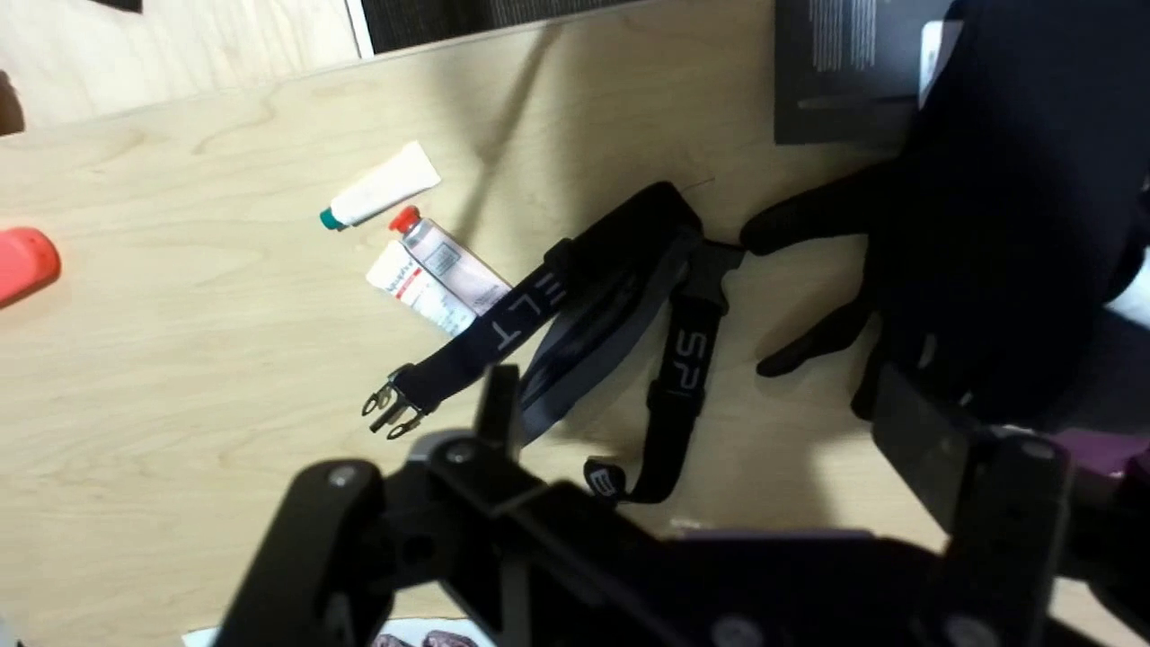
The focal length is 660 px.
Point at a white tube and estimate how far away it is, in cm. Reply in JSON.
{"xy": [387, 186], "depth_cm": 35.3}
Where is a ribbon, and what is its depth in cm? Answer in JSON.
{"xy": [601, 327], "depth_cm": 36.1}
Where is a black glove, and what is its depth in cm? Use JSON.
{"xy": [969, 215], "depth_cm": 28.6}
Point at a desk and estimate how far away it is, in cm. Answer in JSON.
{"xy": [180, 387], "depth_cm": 43.5}
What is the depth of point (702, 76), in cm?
31.8
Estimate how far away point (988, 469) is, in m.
0.113
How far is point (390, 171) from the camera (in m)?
0.350
